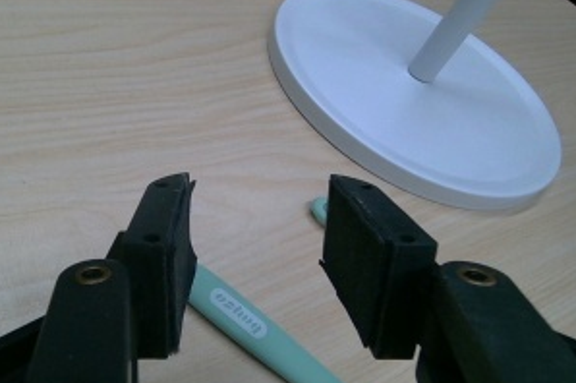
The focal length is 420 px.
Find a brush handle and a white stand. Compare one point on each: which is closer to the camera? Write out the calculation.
Brush handle: pixel (215, 300), depth ≈ 15.4 cm
White stand: pixel (453, 134), depth ≈ 25.5 cm
Comparison: 15.4 < 25.5
Closer: brush handle
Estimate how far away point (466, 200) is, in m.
0.228
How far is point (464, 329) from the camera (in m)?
0.062
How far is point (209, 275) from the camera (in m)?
0.159
